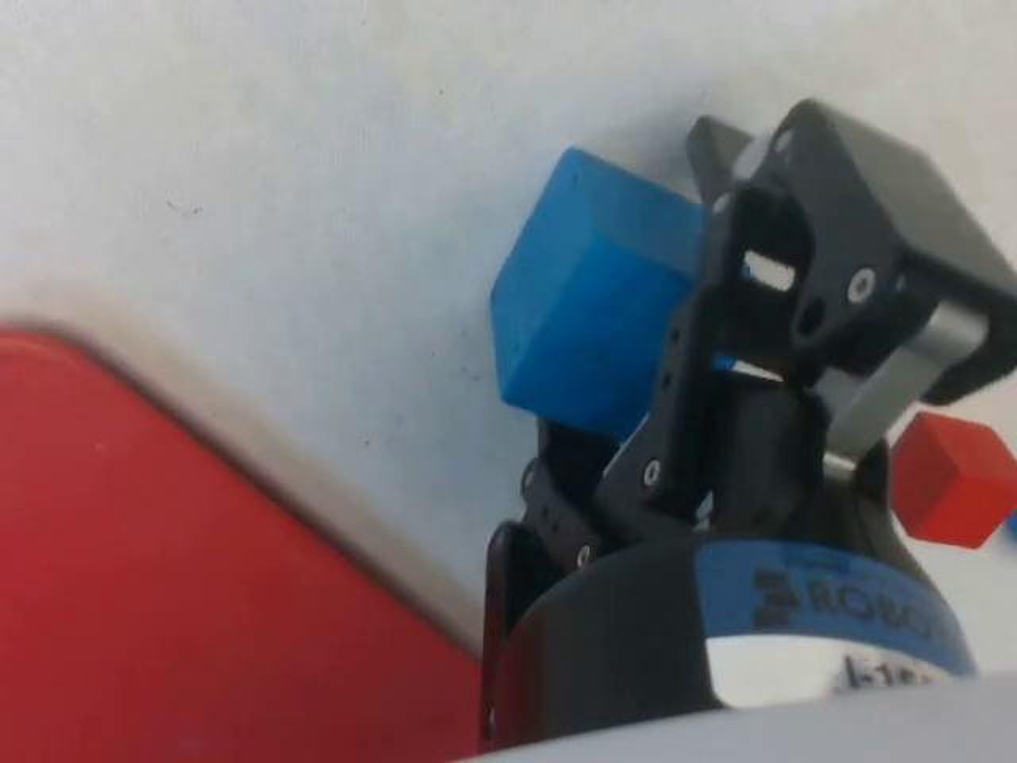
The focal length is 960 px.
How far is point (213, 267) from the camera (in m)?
0.256
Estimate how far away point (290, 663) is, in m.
0.361
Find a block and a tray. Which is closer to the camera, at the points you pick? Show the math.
Block: at (588, 301), depth ≈ 21.3 cm
Tray: at (161, 573), depth ≈ 32.6 cm
Comparison: 21.3 < 32.6
Closer to the camera: block
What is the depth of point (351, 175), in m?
0.243
